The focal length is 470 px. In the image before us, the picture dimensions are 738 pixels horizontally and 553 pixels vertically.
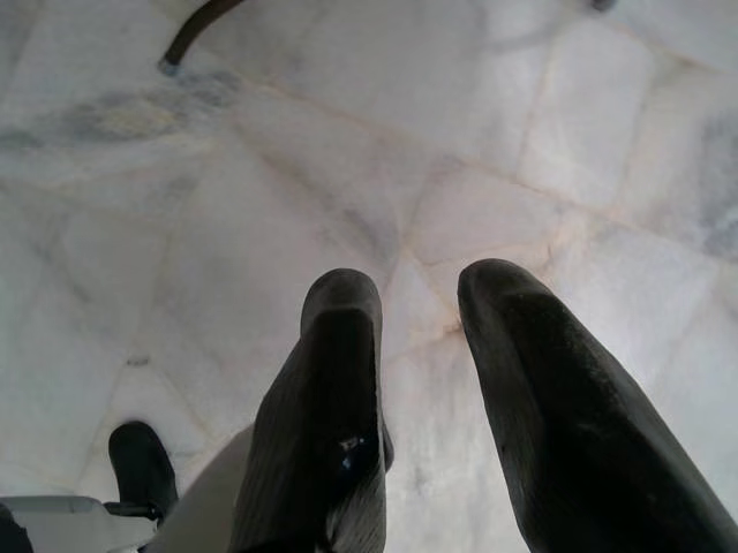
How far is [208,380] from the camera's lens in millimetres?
647

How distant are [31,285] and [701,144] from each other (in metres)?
0.982

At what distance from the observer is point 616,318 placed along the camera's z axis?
0.656 metres

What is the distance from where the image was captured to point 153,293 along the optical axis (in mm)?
656

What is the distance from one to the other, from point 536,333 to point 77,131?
0.791m

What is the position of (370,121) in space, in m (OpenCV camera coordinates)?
(0.000, -0.219, 0.666)

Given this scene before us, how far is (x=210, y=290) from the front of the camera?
0.655 metres

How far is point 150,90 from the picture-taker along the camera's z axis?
0.675 meters

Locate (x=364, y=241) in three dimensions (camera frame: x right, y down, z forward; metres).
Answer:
(-0.008, -0.046, 0.658)

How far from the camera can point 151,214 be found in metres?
0.664

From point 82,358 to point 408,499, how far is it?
0.500 meters

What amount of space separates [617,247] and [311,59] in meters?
0.515

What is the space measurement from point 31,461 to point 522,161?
2.654ft

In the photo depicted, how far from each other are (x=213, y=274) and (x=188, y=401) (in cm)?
18.0

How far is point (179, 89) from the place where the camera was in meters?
0.674

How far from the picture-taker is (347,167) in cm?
66.3

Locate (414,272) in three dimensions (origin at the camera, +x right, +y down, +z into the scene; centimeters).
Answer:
(6.1, -0.2, 65.5)

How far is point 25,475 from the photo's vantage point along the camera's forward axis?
0.646m
